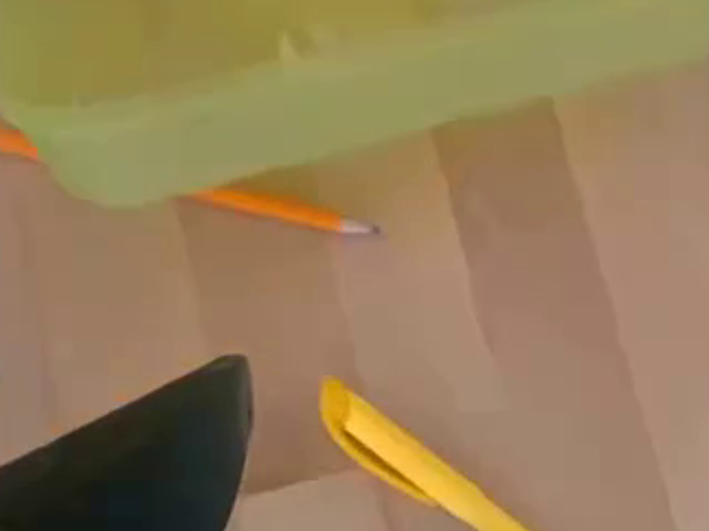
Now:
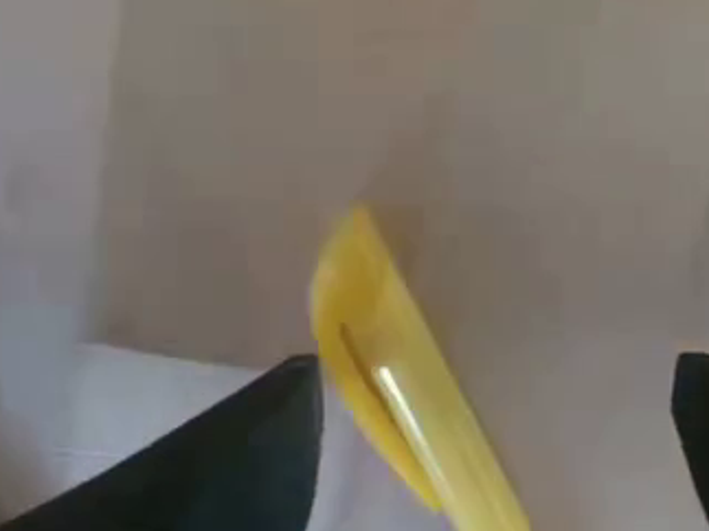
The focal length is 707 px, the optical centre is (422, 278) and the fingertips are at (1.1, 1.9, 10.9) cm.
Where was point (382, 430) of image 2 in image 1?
[377, 467]
